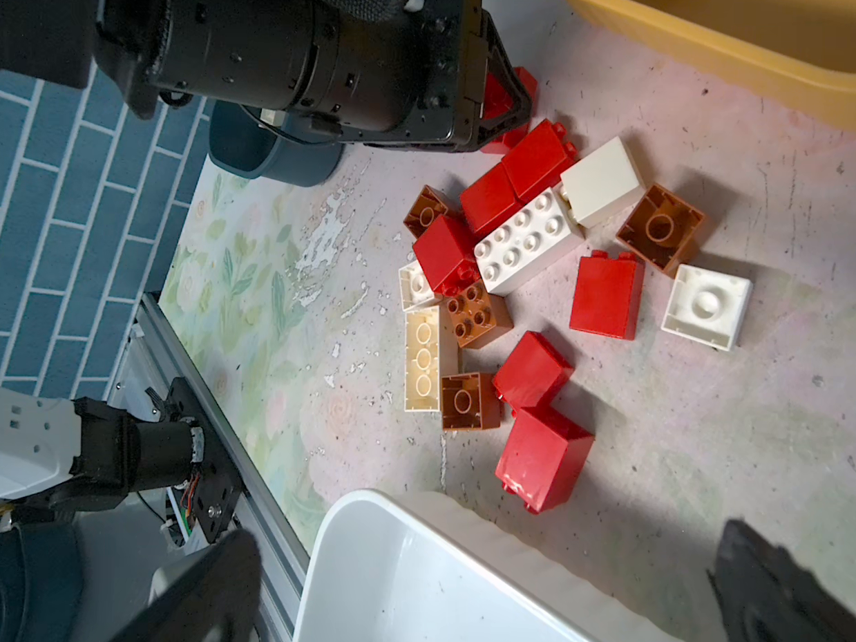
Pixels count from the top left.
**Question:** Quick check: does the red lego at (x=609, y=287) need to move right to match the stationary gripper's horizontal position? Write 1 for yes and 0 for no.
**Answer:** 0

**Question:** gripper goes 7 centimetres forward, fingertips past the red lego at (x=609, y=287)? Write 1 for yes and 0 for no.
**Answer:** 0

